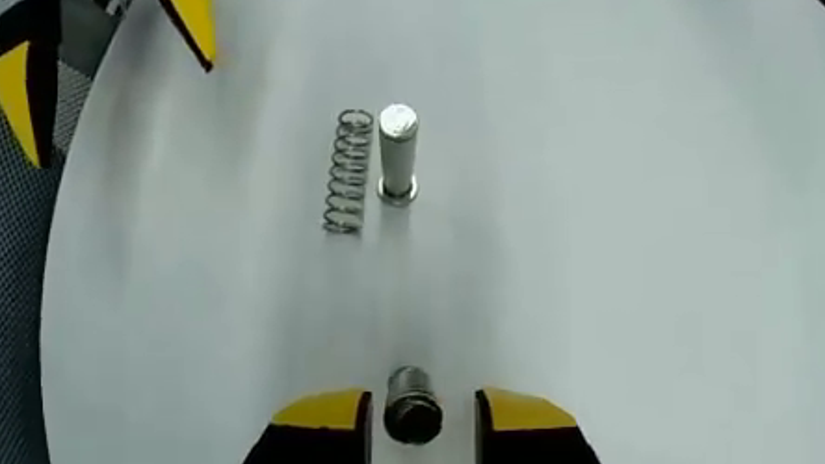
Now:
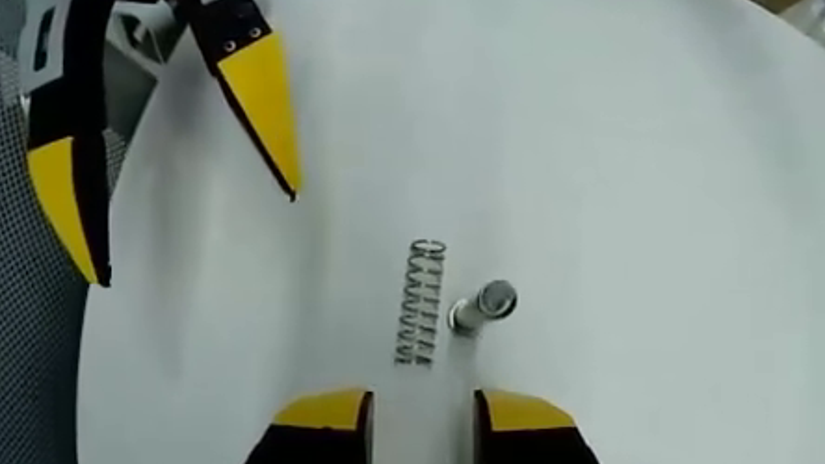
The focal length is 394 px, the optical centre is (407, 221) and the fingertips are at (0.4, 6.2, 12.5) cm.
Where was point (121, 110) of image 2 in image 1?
[86, 54]
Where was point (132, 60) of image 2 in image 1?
[98, 12]
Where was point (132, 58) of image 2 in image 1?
[98, 11]
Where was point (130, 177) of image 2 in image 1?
[90, 110]
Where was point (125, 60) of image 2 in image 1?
[89, 7]
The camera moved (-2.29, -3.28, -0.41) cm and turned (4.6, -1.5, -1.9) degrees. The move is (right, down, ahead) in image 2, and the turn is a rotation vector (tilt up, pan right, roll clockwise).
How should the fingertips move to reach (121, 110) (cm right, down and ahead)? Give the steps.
In image 1: (86, 54)
Lens distortion: too large to triangulate
Estimated depth: about 19.6 cm
Right of the camera: about -18.3 cm
Down from the camera: about -7.1 cm
From the fingertips = (right, down, depth) - fingertips = (-18.3, -7.1, 19.6) - (0.4, 6.2, 12.5) = (-18.7, -13.3, 7.1) cm
Between the fingers? no
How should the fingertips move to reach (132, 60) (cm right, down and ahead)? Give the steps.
In image 1: (98, 12)
Lens distortion: too large to triangulate
Estimated depth: about 19.2 cm
Right of the camera: about -17.6 cm
Down from the camera: about -10.4 cm
From the fingertips = (right, down, depth) - fingertips = (-17.6, -10.4, 19.2) - (0.4, 6.2, 12.5) = (-18.0, -16.6, 6.7) cm
Between the fingers? no
